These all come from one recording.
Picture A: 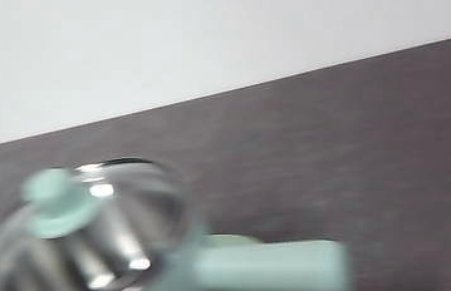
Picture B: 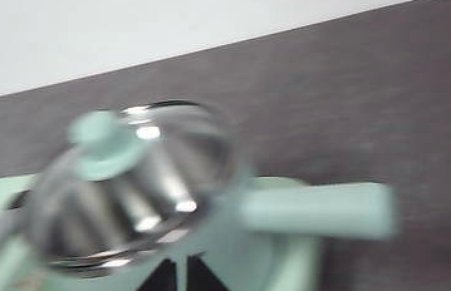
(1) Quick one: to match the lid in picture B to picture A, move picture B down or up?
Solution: Down.
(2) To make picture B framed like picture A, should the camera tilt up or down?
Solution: Up.
